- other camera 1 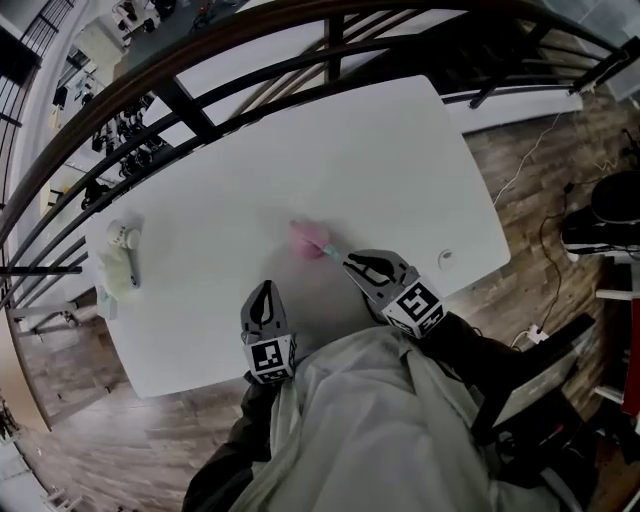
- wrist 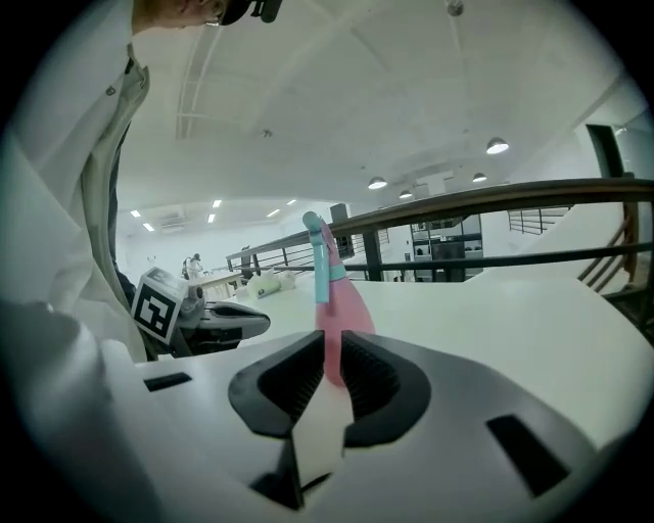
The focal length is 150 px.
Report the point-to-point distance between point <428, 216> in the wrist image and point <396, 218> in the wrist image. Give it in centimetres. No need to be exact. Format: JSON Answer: {"estimate_cm": 12}
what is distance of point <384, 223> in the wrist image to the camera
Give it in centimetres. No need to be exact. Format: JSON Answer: {"estimate_cm": 60}
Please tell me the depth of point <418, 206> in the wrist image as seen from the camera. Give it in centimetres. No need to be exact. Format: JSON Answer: {"estimate_cm": 49}
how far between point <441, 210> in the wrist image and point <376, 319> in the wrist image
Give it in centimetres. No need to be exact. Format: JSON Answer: {"estimate_cm": 42}
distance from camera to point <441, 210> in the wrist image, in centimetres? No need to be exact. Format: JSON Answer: {"estimate_cm": 44}
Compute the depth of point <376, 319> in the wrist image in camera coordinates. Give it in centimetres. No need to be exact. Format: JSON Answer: {"estimate_cm": 33}
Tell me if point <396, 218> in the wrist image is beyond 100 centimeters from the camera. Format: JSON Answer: {"estimate": false}
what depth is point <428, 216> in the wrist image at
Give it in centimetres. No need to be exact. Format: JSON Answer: {"estimate_cm": 48}
